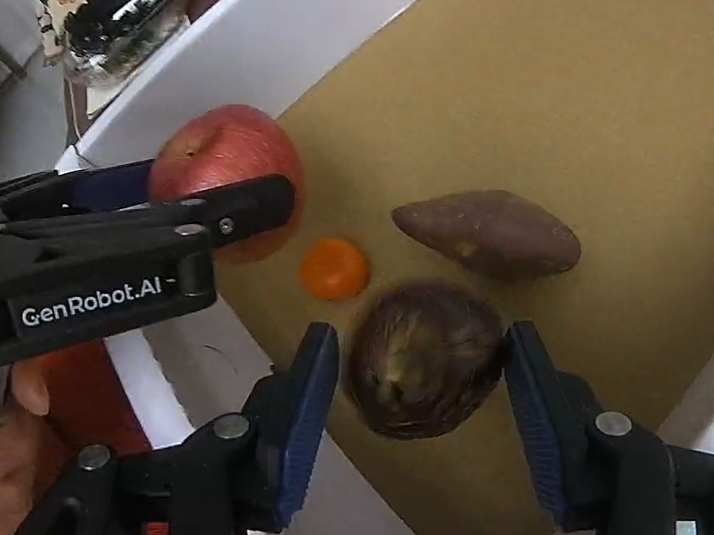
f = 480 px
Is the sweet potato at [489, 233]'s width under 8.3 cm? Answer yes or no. Yes.
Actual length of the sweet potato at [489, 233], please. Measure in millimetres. 76
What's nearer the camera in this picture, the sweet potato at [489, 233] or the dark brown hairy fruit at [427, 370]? dark brown hairy fruit
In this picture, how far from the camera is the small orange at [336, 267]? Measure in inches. 9.1
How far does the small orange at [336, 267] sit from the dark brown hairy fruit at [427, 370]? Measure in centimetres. 12.8
